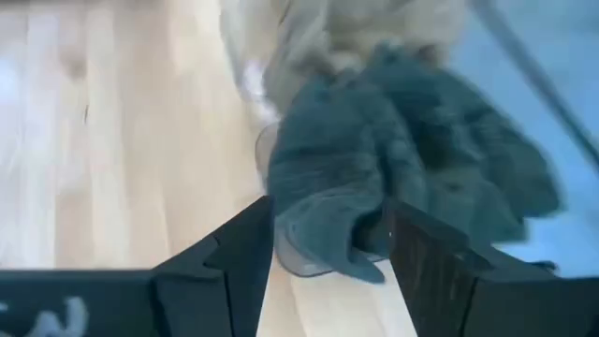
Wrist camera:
> what depth is the spot at [267, 205] at
Report lengths in centimetres.
about 9.8 cm
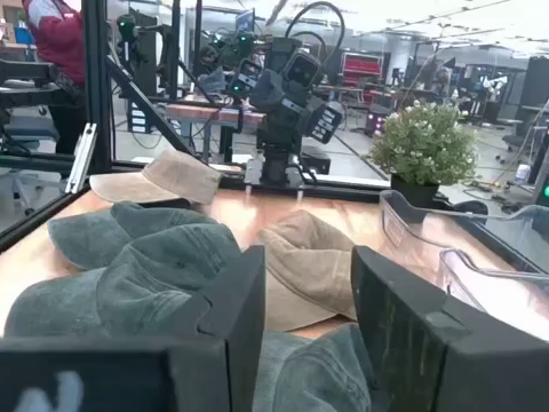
> what depth is the tan cap at [304, 269] at
Report lengths in centimetres.
about 39.9 cm
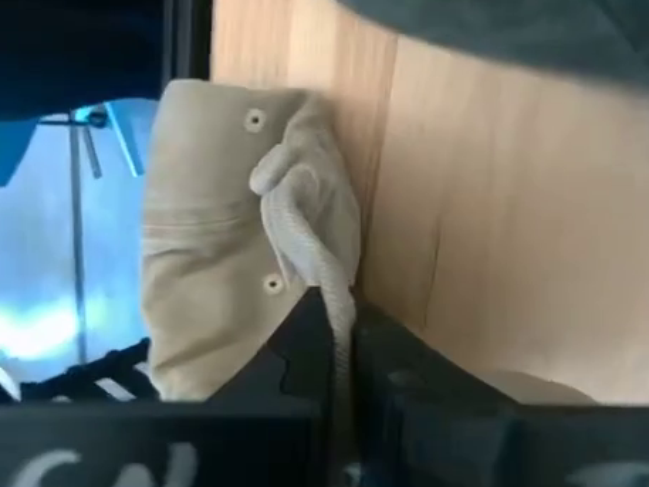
> what depth is the tan hat at [220, 242] at
Report lengths in centimetres.
about 16.3 cm
